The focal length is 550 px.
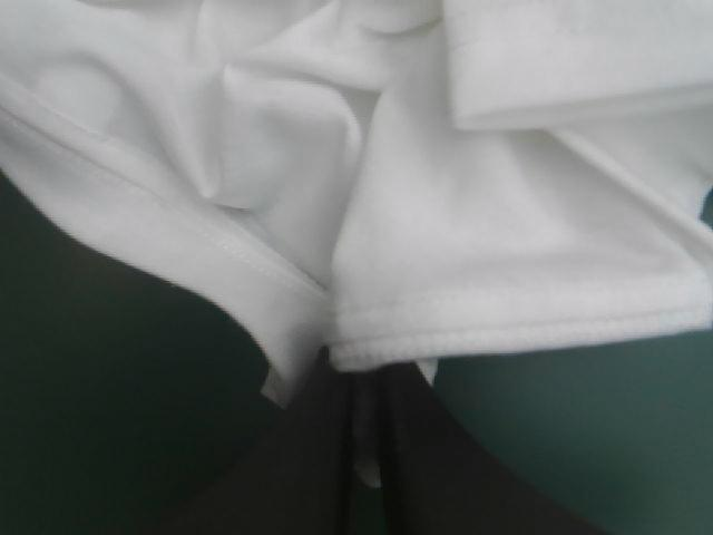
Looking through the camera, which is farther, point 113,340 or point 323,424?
point 113,340

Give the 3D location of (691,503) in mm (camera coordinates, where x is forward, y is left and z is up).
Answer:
(129, -78, -61)

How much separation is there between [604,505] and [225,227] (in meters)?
0.114

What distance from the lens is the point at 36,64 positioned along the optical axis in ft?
0.471

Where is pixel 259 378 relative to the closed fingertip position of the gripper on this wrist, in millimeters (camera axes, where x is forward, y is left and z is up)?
(21, 26, -3)

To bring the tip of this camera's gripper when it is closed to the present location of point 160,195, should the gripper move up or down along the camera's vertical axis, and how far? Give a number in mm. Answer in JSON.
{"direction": "up", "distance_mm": 44}

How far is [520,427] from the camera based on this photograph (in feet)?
0.443

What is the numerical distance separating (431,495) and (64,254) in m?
0.129

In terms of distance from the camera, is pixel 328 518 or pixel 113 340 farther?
pixel 113 340

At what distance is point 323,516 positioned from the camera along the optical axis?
6.2 centimetres

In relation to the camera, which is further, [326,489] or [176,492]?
[176,492]

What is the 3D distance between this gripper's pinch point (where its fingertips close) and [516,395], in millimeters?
41

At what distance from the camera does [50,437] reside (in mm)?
146

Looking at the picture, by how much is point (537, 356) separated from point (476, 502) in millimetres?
78

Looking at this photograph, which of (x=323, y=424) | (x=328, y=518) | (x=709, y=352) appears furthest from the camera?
(x=709, y=352)

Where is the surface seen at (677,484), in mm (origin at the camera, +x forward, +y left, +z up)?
(130, -76, -57)

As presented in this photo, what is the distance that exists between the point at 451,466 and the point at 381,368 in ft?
0.116

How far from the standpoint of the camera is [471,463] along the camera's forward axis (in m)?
0.075

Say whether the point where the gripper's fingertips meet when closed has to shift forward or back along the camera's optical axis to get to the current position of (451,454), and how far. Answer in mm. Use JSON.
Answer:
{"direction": "back", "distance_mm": 45}

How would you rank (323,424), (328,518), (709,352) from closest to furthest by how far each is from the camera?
(328,518)
(323,424)
(709,352)

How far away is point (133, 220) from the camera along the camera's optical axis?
0.476 feet

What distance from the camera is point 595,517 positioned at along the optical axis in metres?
0.130

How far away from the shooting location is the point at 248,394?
143 mm

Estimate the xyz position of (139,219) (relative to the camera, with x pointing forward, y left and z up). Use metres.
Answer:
(0.145, 0.056, 0.006)

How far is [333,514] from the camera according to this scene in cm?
6.3

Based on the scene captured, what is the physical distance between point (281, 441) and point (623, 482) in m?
0.093

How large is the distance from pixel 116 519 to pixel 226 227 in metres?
0.079
